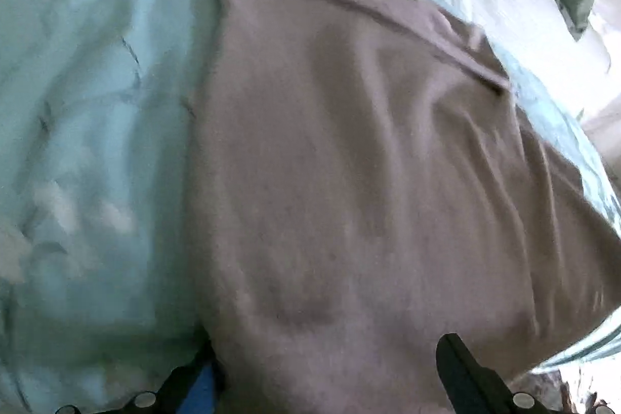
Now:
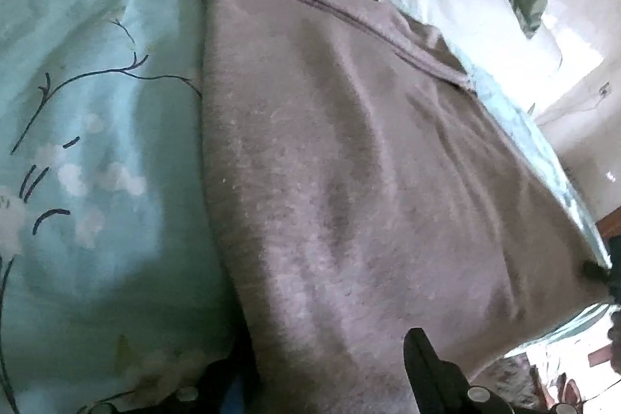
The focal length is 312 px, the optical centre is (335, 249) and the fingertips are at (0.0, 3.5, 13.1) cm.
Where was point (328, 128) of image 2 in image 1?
[332, 146]
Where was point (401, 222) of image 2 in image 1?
[409, 247]
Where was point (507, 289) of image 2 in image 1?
[531, 307]
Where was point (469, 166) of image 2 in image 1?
[499, 179]
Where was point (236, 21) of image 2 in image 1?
[248, 30]
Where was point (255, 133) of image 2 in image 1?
[248, 158]
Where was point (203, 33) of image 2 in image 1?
[211, 47]
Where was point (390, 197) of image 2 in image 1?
[399, 218]
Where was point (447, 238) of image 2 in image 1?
[465, 264]
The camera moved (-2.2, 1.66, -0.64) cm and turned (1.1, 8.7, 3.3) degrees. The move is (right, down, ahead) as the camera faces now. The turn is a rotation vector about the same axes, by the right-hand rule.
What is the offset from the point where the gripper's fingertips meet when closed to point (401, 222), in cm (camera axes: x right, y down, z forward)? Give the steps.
In image 1: (409, 247)
Lens distortion: small
Corrected for the turn = (409, 247) rotated by (-1.1, -8.7, -3.3) degrees = (360, 250)
Parallax in x = 360 - 401 = -41 px
Pixels from centre = 360 - 335 = 25 px
Depth = (focal length * move right - pixels from centre * move ahead) / parallax = (312 * (-2.2) - 25 * (-0.64)) / (-41) = (-686.4 - (-16)) / (-41) = -670.4 / (-41) = 16.4 cm
Right of the camera = (x - centre x) * depth / focal length = (401 - 335) * 16.4 / 312 = 3.5 cm
Down from the camera = (y - centre y) * depth / focal length = (222 - 249) * 16.4 / 312 = -1.4 cm
From the fingertips = (right, down, depth) - fingertips = (3.5, -1.4, 16.4) - (0.0, 3.5, 13.1) = (3.5, -4.9, 3.3) cm
Between the fingers? no
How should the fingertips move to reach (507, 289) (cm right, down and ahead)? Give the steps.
In image 1: (531, 307)
Lens distortion: too large to triangulate
Depth by eye ~ 20.2 cm
Right of the camera ~ 12.6 cm
Down from the camera ~ 2.9 cm
From the fingertips = (right, down, depth) - fingertips = (12.6, 2.9, 20.2) - (0.0, 3.5, 13.1) = (12.6, -0.6, 7.1) cm
Between the fingers? no
